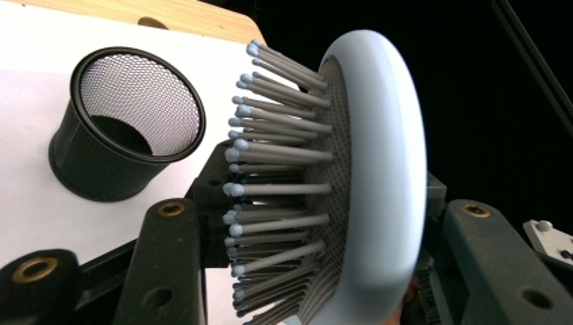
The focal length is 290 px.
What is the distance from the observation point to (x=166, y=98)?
24.6 centimetres

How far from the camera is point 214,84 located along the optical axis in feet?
1.33

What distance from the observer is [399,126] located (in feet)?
0.20

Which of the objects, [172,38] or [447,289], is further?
[172,38]

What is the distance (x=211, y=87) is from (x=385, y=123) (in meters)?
0.37

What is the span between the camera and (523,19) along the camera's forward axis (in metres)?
0.80

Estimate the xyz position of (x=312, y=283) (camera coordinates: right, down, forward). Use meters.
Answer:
(0.007, 0.033, 0.080)

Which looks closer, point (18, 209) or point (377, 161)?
point (377, 161)

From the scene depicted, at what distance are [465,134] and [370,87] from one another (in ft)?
3.30

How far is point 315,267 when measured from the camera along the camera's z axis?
78mm

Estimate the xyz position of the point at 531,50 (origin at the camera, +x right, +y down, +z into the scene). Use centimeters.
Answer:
(65.7, -29.9, 77.9)

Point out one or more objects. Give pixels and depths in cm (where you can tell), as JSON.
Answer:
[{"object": "white sheet", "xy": [34, 203], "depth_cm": 21.5}, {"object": "mesh cup", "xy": [125, 122]}]

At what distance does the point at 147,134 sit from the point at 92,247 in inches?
4.26

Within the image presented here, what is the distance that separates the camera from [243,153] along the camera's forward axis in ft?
0.26

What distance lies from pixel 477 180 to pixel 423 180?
1.01 metres

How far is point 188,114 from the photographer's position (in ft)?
0.79

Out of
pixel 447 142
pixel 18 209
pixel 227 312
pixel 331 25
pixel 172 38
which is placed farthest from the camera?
pixel 331 25

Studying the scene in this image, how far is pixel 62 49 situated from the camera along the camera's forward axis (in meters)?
0.28
